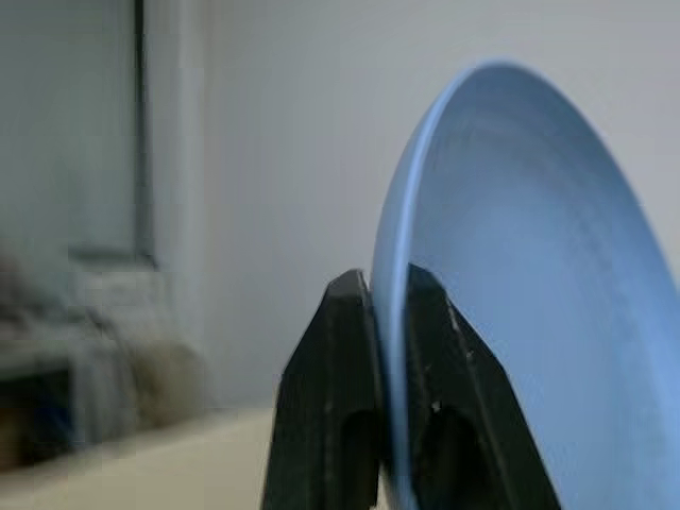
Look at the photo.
Measured from the camera, the point at x=455, y=205 is 133 millimeters away.
The distance of the point at x=622, y=268 from the point at x=653, y=448 is about 77 millimeters.
Along the optical axis, the point at x=641, y=248 is offset behind the point at x=653, y=448 by 26 millimeters.
Measured point to point, the point at x=455, y=205 and the point at x=504, y=130 are 35 millimeters apart.
Along the depth axis, the point at x=622, y=268 lies beyond the point at x=443, y=311 by 124 millimeters.
